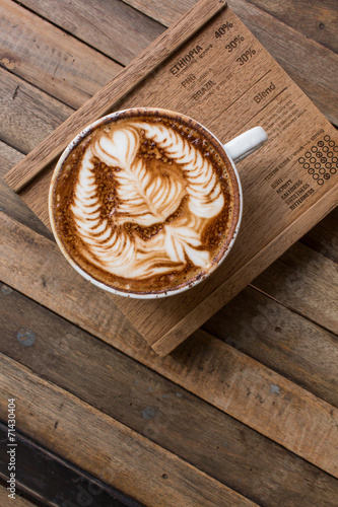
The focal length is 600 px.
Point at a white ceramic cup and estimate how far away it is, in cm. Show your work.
Pixel: (227, 148)
Opposite edges: (65, 256), (262, 128)
Size in pixels = √((262 − 65)² + (256 − 128)²) = 235 px
True size ≈ 12.4 cm
Depth = focal length × true size / size in pixels = 600 × 12.4 / 235 = 31.7 cm
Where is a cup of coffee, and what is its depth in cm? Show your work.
Pixel: (148, 201)
Opposite edges: (59, 245), (266, 138)
Size in pixels = √((266 − 59)² + (245 − 138)²) = 233 px
True size ≈ 12.3 cm
Depth = focal length × true size / size in pixels = 600 × 12.3 / 233 = 31.7 cm
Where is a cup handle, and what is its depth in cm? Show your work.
Pixel: (246, 143)
Opposite edges: (228, 154), (265, 132)
Size in pixels = √((265 − 228)² + (154 − 132)²) = 43 px
True size ≈ 2.3 cm
Depth = focal length × true size / size in pixels = 600 × 2.3 / 43 = 32.1 cm
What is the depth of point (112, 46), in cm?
41.3
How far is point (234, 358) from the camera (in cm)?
40.7
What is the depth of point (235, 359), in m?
0.407
